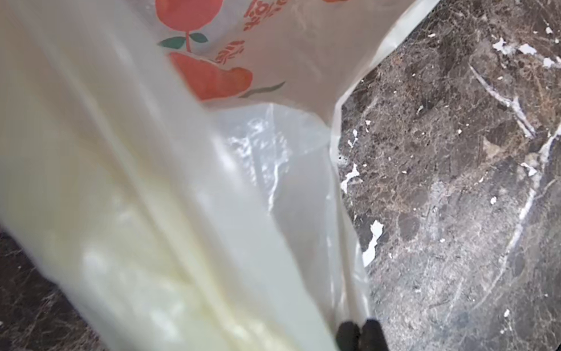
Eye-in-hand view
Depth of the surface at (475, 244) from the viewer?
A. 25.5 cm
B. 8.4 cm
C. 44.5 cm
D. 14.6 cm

A

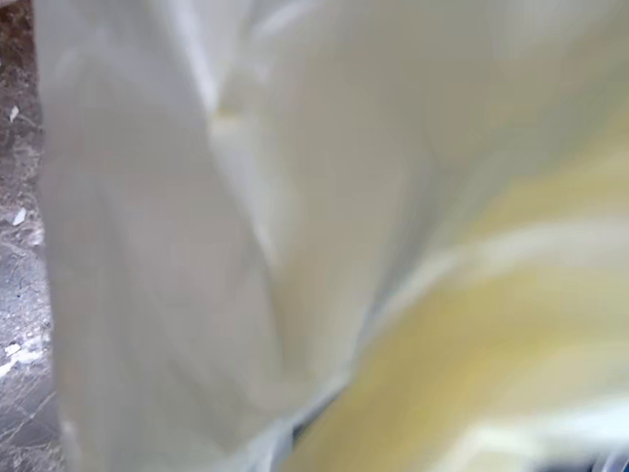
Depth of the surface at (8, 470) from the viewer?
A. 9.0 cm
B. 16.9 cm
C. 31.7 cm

B

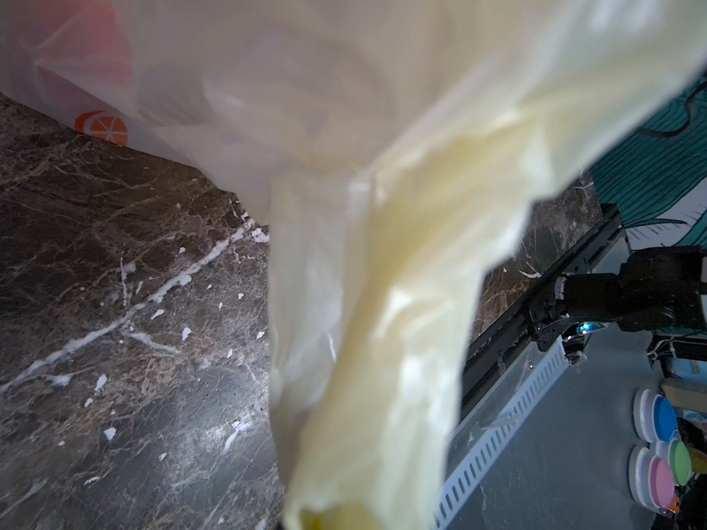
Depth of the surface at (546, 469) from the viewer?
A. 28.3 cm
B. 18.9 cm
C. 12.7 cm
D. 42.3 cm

D

